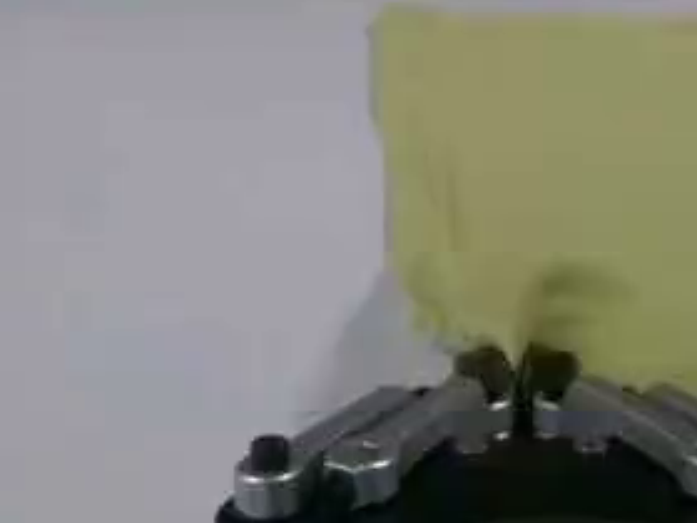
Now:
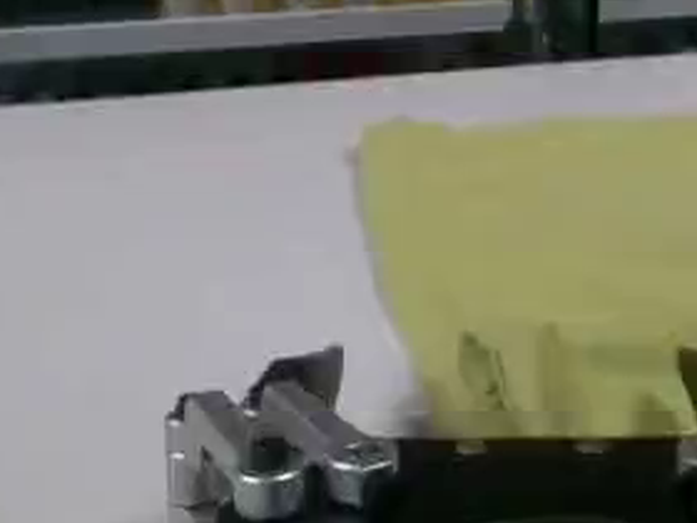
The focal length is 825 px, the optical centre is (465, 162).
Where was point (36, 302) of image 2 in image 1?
[135, 132]
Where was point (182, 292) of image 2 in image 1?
[245, 131]
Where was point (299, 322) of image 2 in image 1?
[335, 155]
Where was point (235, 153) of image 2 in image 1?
[271, 31]
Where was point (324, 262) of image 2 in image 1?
[351, 116]
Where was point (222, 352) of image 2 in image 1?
[281, 171]
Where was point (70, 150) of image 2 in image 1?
[133, 22]
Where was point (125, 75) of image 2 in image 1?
out of view
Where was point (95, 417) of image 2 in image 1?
[197, 205]
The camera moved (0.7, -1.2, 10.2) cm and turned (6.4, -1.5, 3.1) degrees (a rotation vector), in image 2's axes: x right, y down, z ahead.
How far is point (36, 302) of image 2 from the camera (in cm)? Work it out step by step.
Same point in image 1: (135, 132)
Lens distortion: small
Without the rotation = (135, 132) rotated by (-6.4, 1.5, -3.1) degrees = (160, 241)
Parallax in x = 160 - 36 = 124 px
Pixels from centre = 160 - 465 = -305 px
Depth = (focal length × move right - pixels from centre × move ahead) / parallax = (825 × 0.7 - (-305) × 10.2) / 124 = (577.5 - (-3111)) / 124 = 3688.5 / 124 = 29.7 cm
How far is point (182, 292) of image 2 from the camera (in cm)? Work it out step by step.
Same point in image 1: (245, 131)
Lens distortion: small
Without the rotation = (245, 131) rotated by (-6.4, 1.5, -3.1) degrees = (269, 234)
Parallax in x = 269 - 182 = 87 px
Pixels from centre = 269 - 465 = -196 px
Depth = (focal length × move right - pixels from centre × move ahead) / parallax = (825 × 0.7 - (-196) × 10.2) / 87 = (577.5 - (-1999.2)) / 87 = 2576.7 / 87 = 29.6 cm
